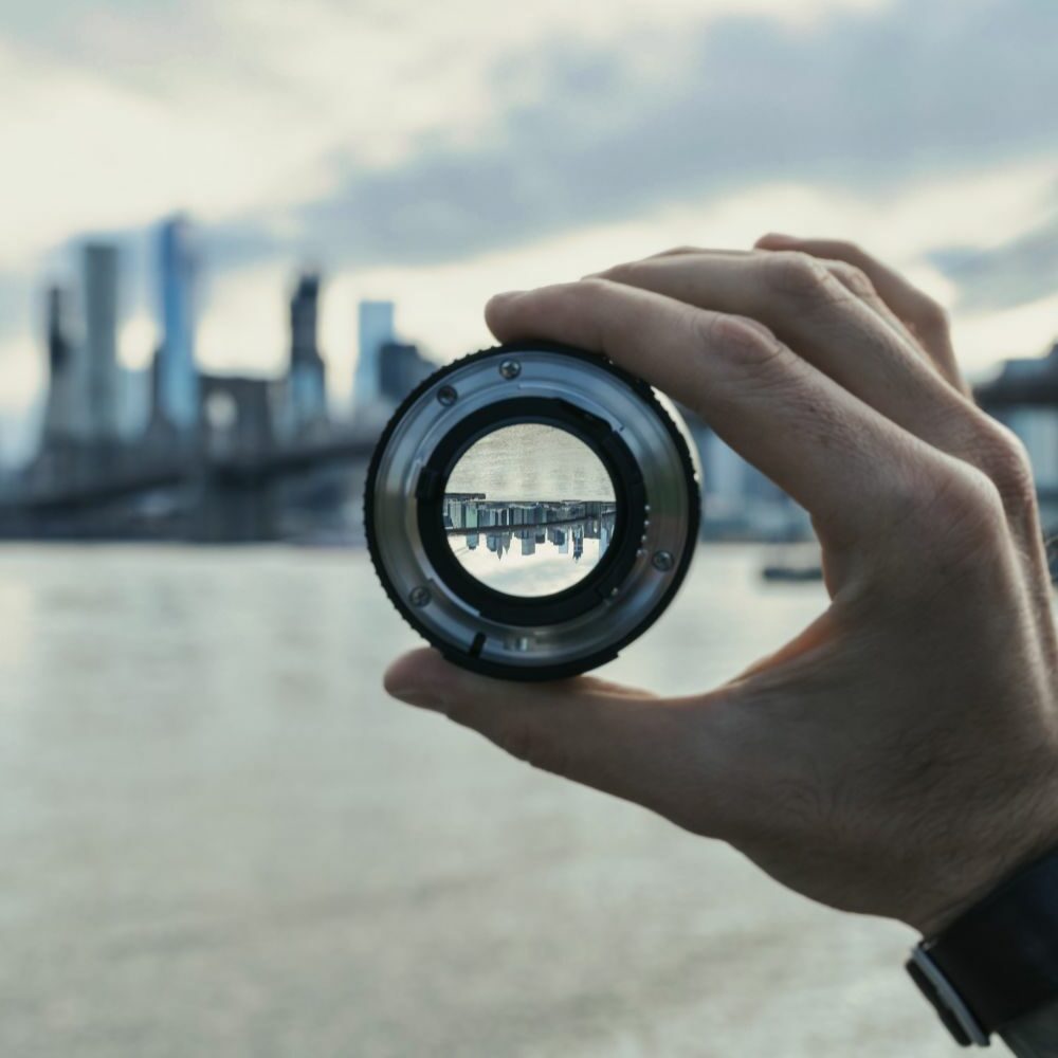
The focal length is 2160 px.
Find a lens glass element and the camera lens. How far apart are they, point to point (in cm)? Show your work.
Lens glass element: at (529, 509), depth: about 39.2 cm
Camera lens: at (532, 510), depth: about 39.2 cm
Difference across the image: about 0.1 cm
Depth difference = 39.2 - 39.2 = 0.0 cm
Straight-line distance = sqrt(difference across the image^2 + depth difference^2) = sqrt(0.1^2 + 0.0^2) = 0.1 cm
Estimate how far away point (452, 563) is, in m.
0.41
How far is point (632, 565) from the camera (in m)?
0.40
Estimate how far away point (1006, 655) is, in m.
0.38
